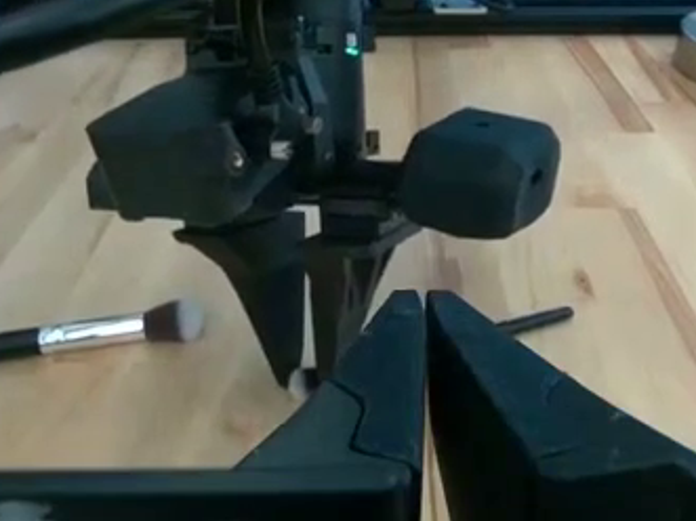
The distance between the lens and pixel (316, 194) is 25 cm.
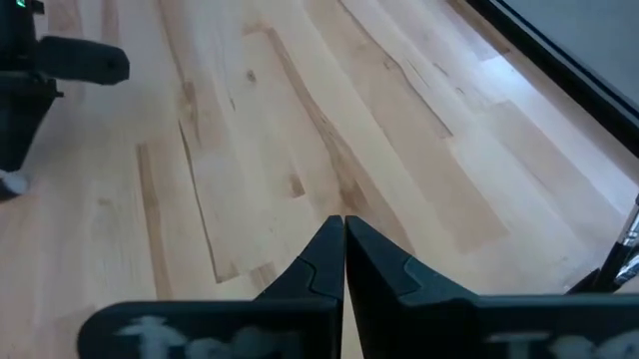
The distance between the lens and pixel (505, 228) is 25 cm.
